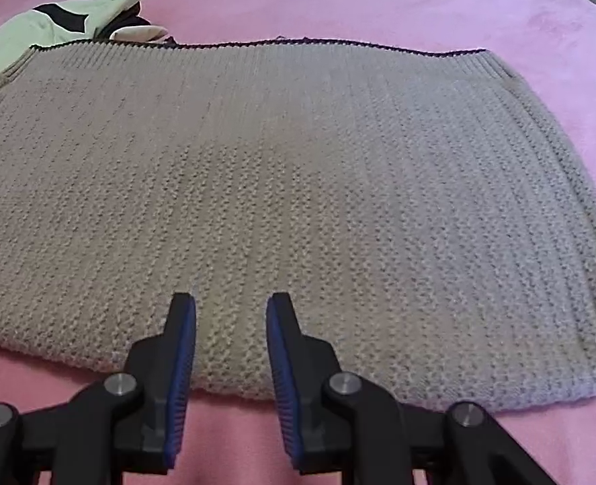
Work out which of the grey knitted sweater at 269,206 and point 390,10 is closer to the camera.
the grey knitted sweater at 269,206

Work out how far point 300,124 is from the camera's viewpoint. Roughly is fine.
27 centimeters

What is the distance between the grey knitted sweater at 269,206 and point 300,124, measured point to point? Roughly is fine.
8 centimeters

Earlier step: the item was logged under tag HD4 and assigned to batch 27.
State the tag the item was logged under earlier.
HD4

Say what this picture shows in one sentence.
A greyish-beige knitted item lies flat on a pink surface in front of a black two-fingered gripper.

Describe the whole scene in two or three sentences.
A large greyish-beige ribbed knit with a dark line along its far edge is spread on a pink surface. Two black gripper fingers with bluish inner faces reach in from the bottom of the view. Some pale green, white and black fabric lies in the top left corner.

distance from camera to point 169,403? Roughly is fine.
7 centimeters

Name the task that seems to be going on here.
Probably handling or folding a knitted garment.

